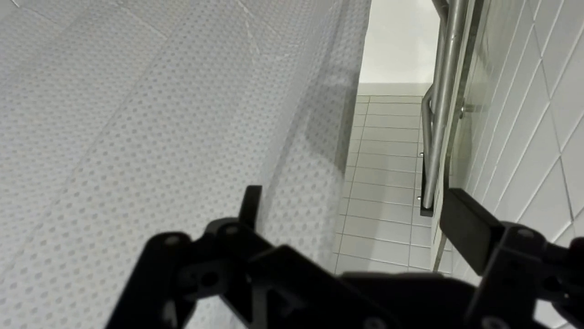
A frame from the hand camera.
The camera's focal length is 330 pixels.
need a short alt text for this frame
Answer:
Robot gripper beside a patterned curtain in a white-tiled room
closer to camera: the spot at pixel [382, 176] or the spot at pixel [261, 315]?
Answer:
the spot at pixel [261, 315]
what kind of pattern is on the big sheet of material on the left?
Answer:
It has a repeating pattern of small grey squares or dots on white.
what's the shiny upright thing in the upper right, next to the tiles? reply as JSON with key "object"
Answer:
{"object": "metal tubing"}
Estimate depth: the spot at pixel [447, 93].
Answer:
71.4 cm
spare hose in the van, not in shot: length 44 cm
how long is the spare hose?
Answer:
The spare hose is 44 cm long.
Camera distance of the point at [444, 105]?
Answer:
73.9 cm
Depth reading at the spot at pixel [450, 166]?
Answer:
83.2 cm
